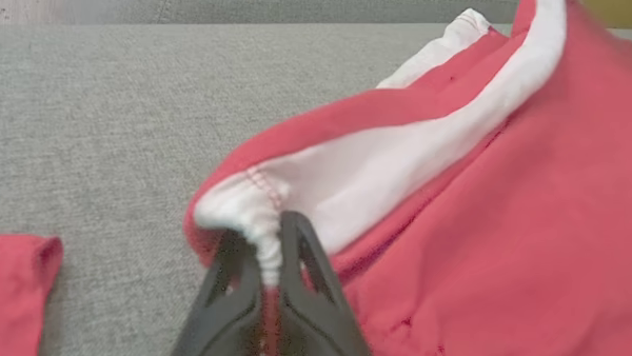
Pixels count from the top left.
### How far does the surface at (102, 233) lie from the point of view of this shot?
I'd estimate 14.1 cm.

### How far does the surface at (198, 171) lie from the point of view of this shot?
I'd estimate 17.1 cm.

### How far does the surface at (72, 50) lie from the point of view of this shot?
I'd estimate 21.5 cm.

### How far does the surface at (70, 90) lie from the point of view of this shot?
I'd estimate 19.0 cm.

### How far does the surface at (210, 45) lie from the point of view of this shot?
I'd estimate 24.5 cm.

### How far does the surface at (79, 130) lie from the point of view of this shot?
I'd estimate 17.3 cm.

